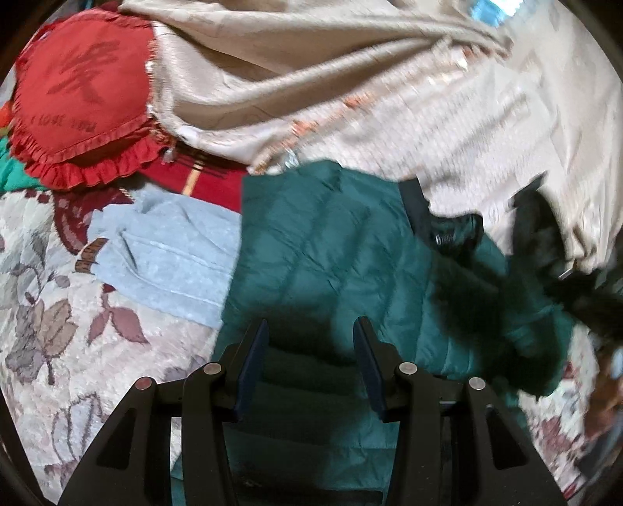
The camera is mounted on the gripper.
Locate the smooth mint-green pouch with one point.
not in view
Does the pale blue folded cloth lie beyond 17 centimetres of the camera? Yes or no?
yes
